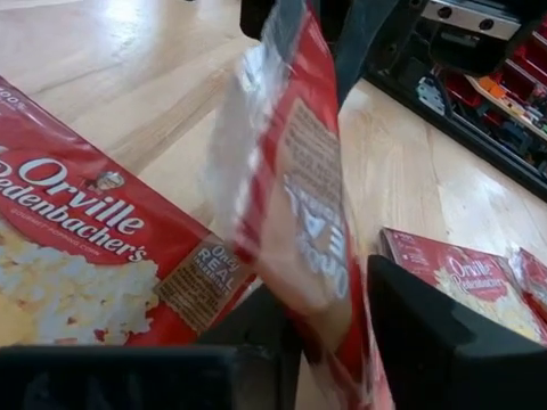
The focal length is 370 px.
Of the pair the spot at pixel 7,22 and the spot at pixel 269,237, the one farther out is the spot at pixel 7,22.
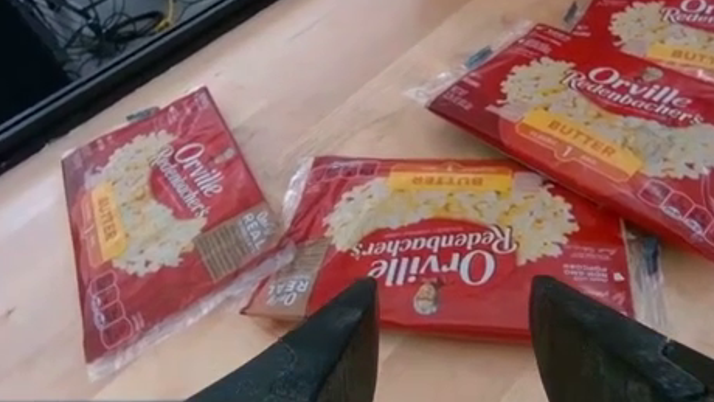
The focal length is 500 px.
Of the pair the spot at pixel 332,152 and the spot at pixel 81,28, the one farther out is the spot at pixel 81,28.
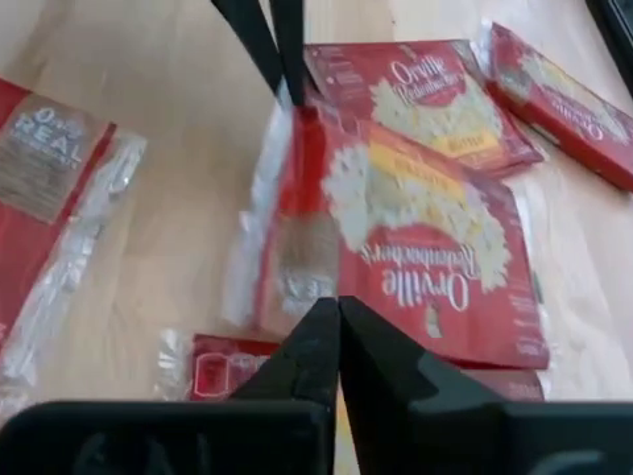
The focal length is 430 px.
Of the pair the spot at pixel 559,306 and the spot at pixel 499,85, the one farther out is the spot at pixel 499,85.
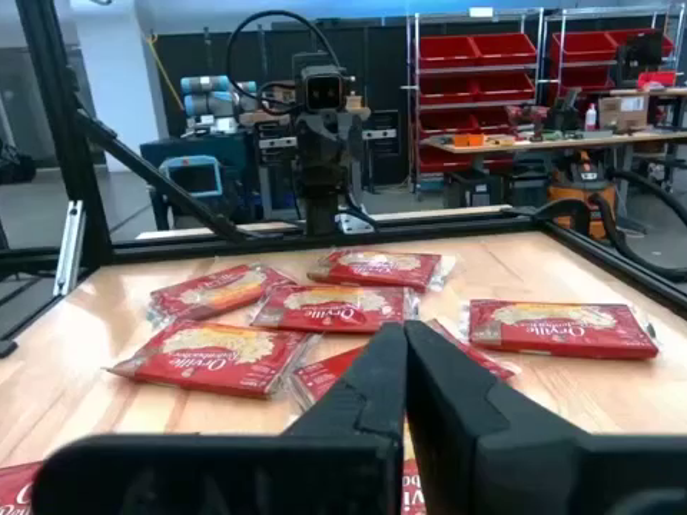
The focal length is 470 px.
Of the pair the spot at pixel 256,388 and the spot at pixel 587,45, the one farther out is the spot at pixel 587,45.
